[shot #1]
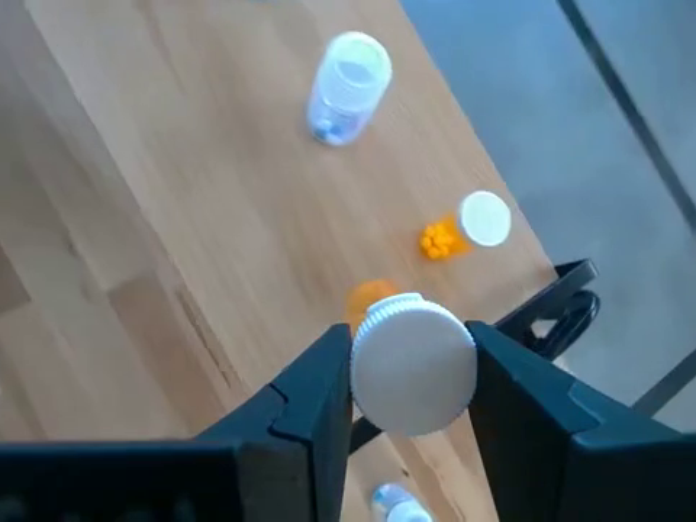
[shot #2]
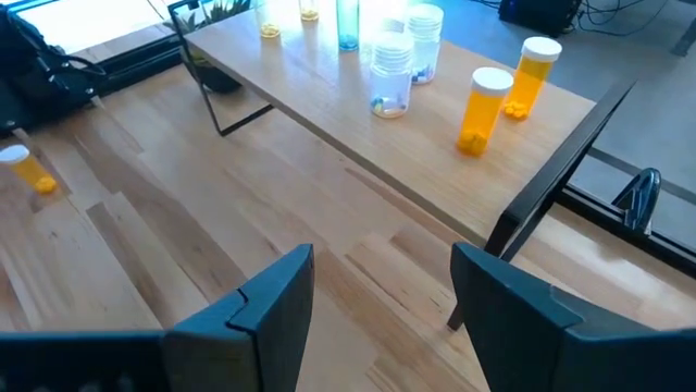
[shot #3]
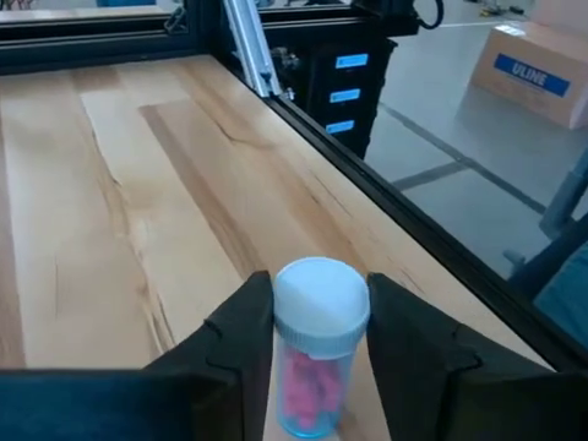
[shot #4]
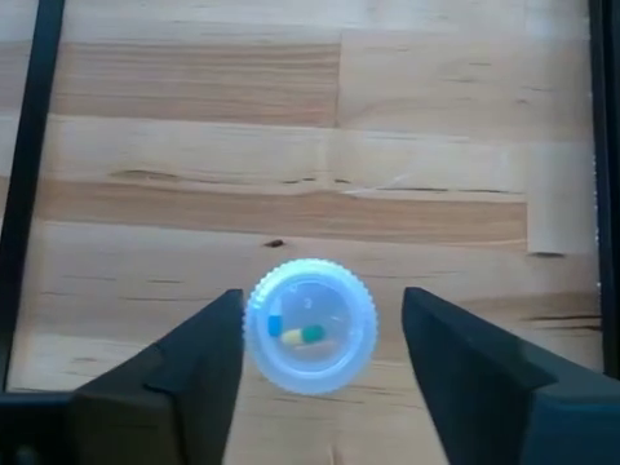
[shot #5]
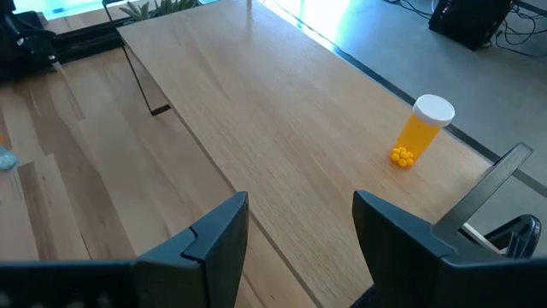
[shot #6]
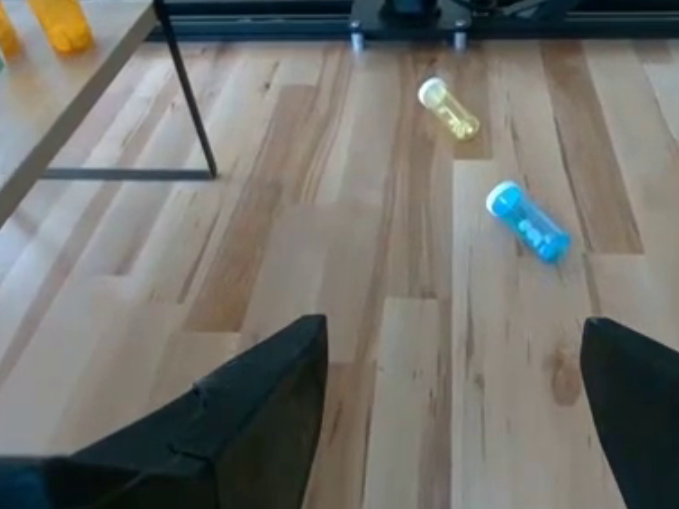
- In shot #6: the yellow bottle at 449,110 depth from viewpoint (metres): 0.495
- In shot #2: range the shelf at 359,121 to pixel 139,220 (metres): 0.296
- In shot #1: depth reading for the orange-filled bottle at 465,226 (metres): 0.214
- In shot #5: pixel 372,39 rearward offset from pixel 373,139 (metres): 1.981
